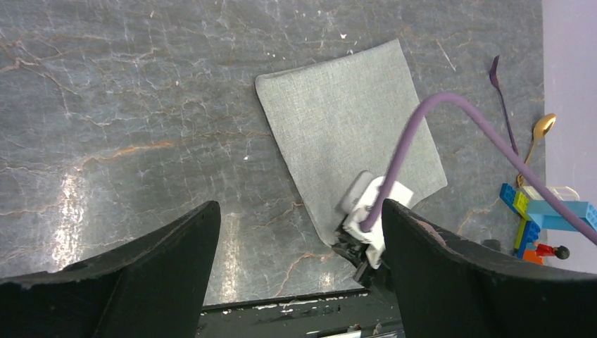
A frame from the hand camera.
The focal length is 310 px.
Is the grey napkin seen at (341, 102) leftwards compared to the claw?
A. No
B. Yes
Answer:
A
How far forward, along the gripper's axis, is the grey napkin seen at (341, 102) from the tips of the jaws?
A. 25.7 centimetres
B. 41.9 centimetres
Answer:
A
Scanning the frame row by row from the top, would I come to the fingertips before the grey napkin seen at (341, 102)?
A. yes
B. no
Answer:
B
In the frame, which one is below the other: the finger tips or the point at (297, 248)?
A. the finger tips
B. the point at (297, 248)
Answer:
B
